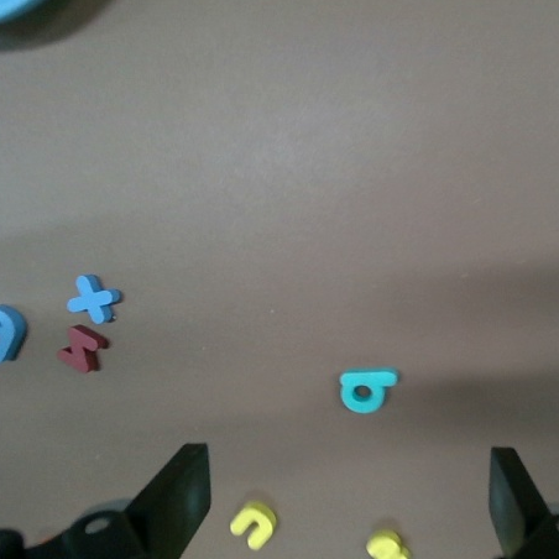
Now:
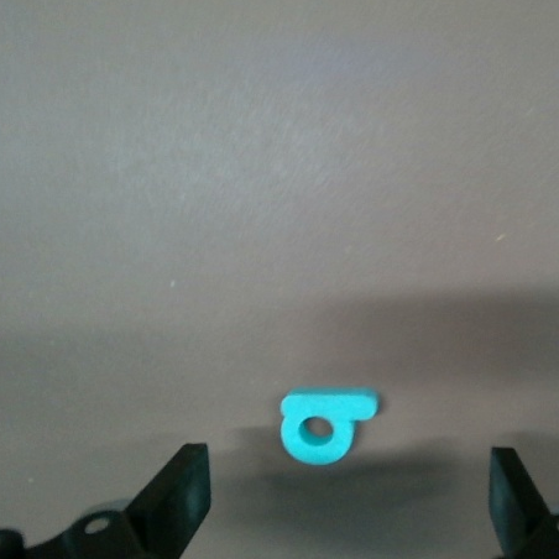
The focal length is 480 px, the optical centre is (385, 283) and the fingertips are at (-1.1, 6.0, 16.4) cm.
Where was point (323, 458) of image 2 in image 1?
[366, 409]
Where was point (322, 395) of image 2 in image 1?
[364, 372]
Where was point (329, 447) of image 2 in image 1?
[369, 403]
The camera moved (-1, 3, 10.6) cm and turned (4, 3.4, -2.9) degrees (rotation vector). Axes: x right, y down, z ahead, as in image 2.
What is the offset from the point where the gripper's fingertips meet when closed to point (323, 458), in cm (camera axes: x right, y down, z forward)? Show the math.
Match in image 1: (366, 409)
Lens distortion: small, but there's too little parallax to triangulate reliably
Estimated depth ≈ 16.2 cm
Right of the camera = (x - centre x) × depth / focal length = (323 - 385) × 16.2 / 480 = -2.1 cm
Down from the camera = (y - centre y) × depth / focal length = (458 - 283) × 16.2 / 480 = 5.9 cm
Offset = (right, down, depth) - fingertips = (-2.1, 5.9, 16.2) - (-1.1, 6.0, 16.4) = (-1.0, -0.1, -0.2) cm
Is that point where the fingertips would close? yes
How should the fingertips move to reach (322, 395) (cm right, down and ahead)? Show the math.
Match in image 1: (364, 372)
Lens distortion: small, but there's too little parallax to triangulate reliably
Estimated depth ≈ 16.2 cm
Right of the camera = (x - centre x) × depth / focal length = (322 - 385) × 16.2 / 480 = -2.1 cm
Down from the camera = (y - centre y) × depth / focal length = (395 - 283) × 16.2 / 480 = 3.8 cm
Offset = (right, down, depth) - fingertips = (-2.1, 3.8, 16.2) - (-1.1, 6.0, 16.4) = (-1.0, -2.2, -0.2) cm
Is that point where the fingertips would close? no
